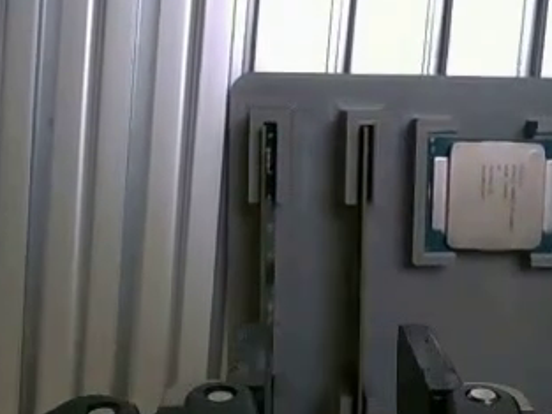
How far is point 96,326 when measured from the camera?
297mm

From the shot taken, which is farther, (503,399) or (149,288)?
(149,288)

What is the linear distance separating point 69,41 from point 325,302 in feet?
0.494

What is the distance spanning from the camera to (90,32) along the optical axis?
28.3cm

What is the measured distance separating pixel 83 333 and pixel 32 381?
0.031m

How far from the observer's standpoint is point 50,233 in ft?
0.960

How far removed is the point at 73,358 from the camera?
299 mm

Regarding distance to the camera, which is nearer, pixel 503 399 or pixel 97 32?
pixel 503 399

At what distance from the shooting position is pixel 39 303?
0.296 metres

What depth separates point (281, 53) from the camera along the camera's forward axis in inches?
11.15

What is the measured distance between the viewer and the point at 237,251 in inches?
11.46

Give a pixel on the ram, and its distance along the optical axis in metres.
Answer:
(263,265), 0.262 metres

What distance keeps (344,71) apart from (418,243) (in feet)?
0.252

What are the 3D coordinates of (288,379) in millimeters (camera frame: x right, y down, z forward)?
(5, 71, 291)

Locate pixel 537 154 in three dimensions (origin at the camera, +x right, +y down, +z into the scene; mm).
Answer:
(101, -21, 266)

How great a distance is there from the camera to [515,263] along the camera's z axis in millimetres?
287

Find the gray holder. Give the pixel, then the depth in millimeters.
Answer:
[547, 344], 291 millimeters

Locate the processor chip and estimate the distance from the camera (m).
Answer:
[494,196], 0.268 m

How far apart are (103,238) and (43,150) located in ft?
0.146
